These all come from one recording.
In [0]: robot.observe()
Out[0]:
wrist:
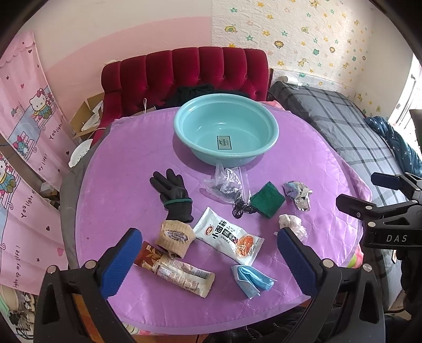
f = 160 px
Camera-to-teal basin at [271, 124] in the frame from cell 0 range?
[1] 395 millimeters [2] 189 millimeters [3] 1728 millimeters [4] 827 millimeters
[1]
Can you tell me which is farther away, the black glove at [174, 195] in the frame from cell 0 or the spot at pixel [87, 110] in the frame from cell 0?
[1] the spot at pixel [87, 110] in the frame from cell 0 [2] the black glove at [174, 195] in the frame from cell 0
[1]
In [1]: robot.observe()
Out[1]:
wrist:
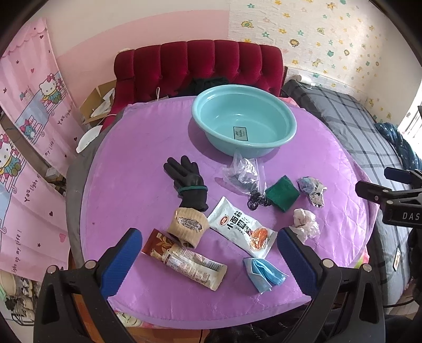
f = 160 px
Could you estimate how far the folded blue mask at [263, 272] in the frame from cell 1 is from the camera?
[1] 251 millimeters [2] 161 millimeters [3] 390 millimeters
[1]
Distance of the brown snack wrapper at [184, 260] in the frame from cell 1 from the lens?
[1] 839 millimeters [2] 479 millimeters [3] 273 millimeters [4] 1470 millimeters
[3]
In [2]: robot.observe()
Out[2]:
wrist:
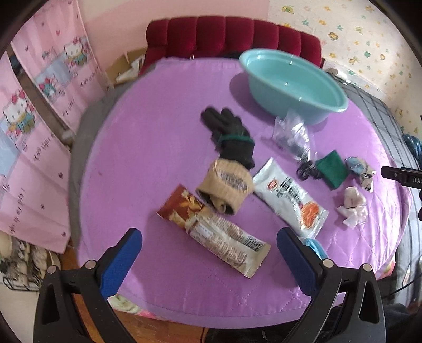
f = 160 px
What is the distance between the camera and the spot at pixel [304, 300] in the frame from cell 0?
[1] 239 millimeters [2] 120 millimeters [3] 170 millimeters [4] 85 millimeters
[1]
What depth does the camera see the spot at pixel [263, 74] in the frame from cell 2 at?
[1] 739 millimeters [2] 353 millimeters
[2]
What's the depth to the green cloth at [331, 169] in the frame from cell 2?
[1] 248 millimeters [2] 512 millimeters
[1]
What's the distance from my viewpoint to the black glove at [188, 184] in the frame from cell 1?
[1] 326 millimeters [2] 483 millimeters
[1]
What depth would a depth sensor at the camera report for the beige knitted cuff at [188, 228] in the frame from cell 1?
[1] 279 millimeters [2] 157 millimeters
[1]
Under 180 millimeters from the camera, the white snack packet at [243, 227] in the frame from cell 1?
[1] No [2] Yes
[1]
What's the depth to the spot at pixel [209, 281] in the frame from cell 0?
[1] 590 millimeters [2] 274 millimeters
[2]
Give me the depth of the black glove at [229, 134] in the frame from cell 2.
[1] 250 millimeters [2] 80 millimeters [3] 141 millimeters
[1]
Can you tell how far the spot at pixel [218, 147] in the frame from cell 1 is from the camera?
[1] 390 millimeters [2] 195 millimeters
[1]
